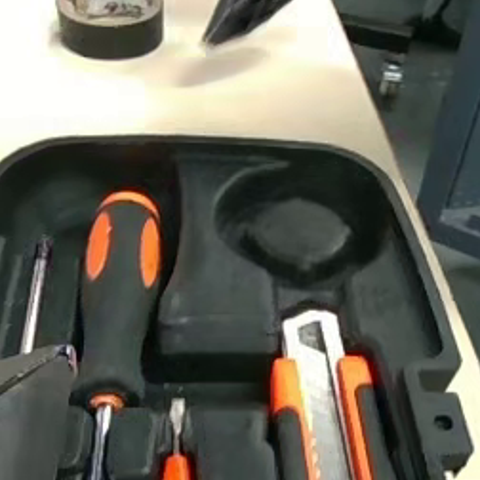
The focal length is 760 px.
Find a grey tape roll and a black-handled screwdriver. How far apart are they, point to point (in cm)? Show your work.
Grey tape roll: pixel (111, 18), depth ≈ 34.9 cm
Black-handled screwdriver: pixel (120, 282), depth ≈ 22.5 cm
Offset in the image plane ≈ 13.5 cm
Depth offset = 34.9 - 22.5 = 12.4 cm
Total distance = sqrt(offset in the image plane^2 + depth offset^2) = sqrt(13.5^2 + 12.4^2) = 18.3 cm
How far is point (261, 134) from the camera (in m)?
0.320
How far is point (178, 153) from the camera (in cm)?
26.9
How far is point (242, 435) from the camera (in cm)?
19.6
